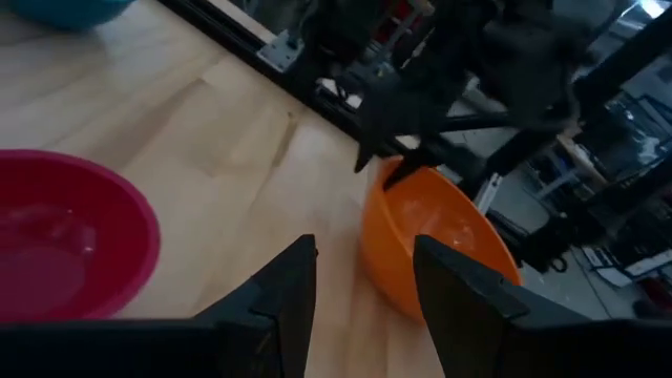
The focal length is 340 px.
Relative to the gripper, is the blue bowl at column 74, row 15 on the left? True or false?
Answer:
true
Relative to the gripper, is the orange bowl at column 423, row 208 on the left? True or false?
Answer:
false
Ignoring left-right and up-down, how far ahead of the fingers along the gripper's pointing direction is the orange bowl at column 423, row 208, in mm?
Answer:
327 mm
Would a 190 mm advance of the TCP along its approach vector fall short of the blue bowl at column 74, row 15? True or false?
Answer:
true
